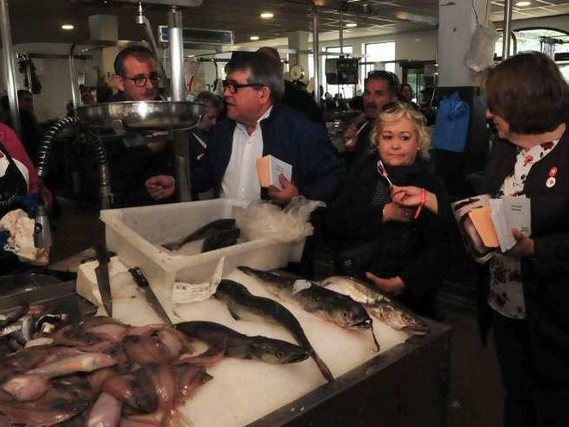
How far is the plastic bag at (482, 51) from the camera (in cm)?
453.1
